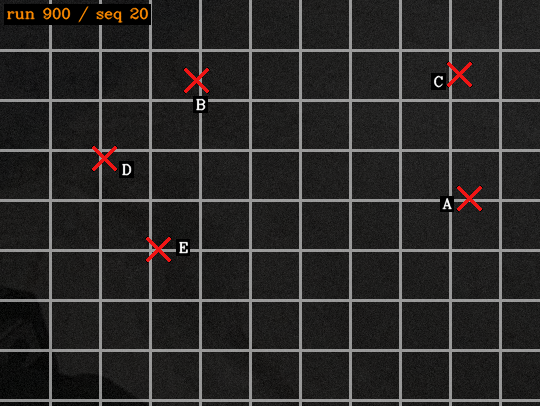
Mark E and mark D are 118 mm apart.
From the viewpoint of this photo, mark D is 642 mm away.
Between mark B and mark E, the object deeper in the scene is mark B.
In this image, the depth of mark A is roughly 514 mm.
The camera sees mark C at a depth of 586 mm.
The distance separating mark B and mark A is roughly 260 mm.
